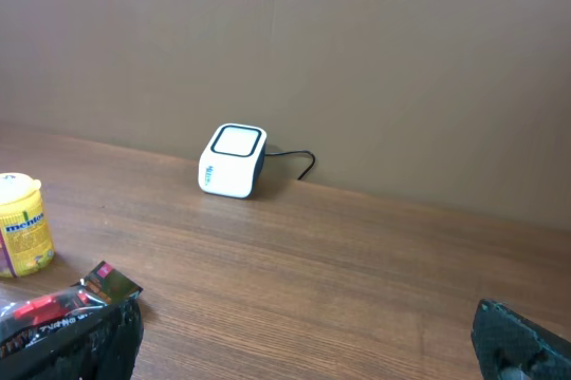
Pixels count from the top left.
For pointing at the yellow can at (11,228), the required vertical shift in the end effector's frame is down.
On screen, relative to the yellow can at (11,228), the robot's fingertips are lower.
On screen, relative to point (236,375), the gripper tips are higher.
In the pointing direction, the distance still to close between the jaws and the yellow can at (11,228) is 0.20 meters.
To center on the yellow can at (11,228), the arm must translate left.
